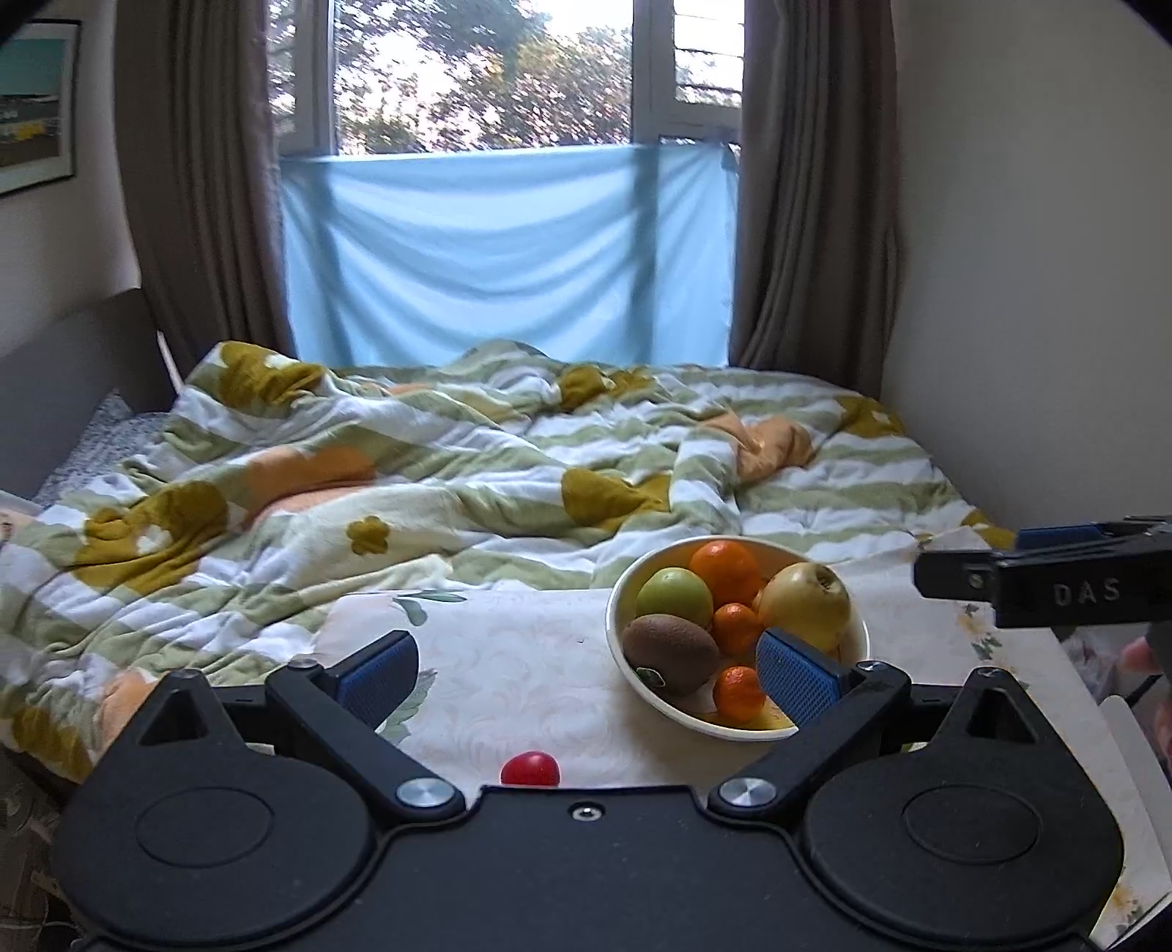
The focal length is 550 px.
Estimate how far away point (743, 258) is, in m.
1.309
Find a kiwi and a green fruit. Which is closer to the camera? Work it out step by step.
Kiwi: at (673, 649), depth: about 33.0 cm
Green fruit: at (677, 593), depth: about 37.1 cm
Compare the depths: 33.0 < 37.1
Closer: kiwi
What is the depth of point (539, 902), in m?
0.045
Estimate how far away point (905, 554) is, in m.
0.486
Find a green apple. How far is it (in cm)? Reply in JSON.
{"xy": [803, 600], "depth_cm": 35.1}
